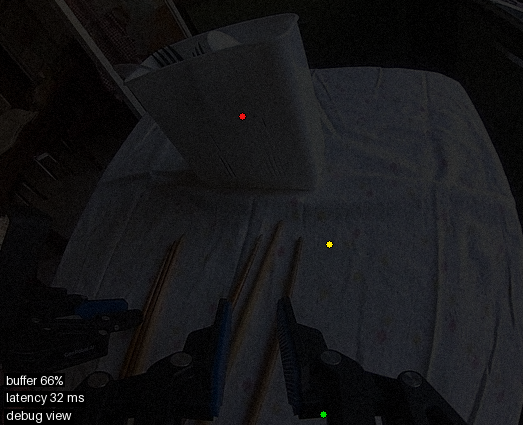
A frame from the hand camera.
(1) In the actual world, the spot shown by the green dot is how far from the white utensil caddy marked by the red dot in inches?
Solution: 7.7
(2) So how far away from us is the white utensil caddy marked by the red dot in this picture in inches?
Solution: 8.0
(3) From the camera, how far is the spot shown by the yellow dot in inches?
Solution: 9.2
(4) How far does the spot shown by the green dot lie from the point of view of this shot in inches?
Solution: 2.4
